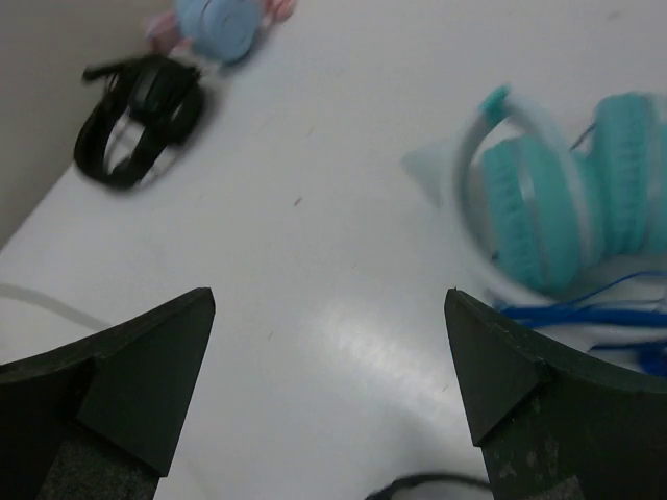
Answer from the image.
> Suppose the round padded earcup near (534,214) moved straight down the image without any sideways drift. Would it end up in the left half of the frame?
No.
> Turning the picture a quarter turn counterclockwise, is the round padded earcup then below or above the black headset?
Above.
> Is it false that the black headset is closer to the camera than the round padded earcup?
Yes.
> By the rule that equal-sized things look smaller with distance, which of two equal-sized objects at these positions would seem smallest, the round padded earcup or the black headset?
The black headset.
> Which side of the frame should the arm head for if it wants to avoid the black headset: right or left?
Right.
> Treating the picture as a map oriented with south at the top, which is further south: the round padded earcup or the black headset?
The black headset.
